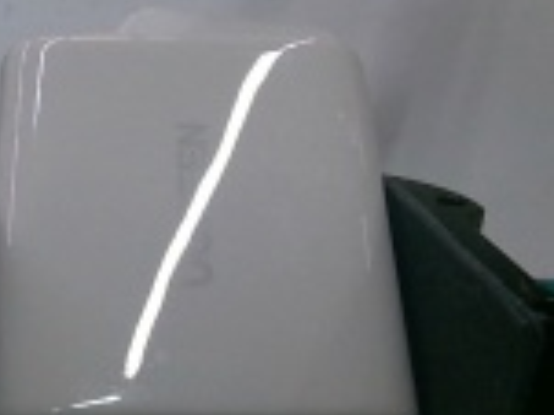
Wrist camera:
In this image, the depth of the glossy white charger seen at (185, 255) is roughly 0.093 meters.
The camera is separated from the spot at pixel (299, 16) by 0.355 meters.
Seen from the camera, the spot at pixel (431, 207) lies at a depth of 0.098 meters.
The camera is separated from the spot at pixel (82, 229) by 0.093 meters.
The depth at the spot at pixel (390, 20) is 0.344 meters.
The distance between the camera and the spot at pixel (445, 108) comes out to 0.306 meters.
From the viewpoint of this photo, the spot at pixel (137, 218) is 0.095 meters away.
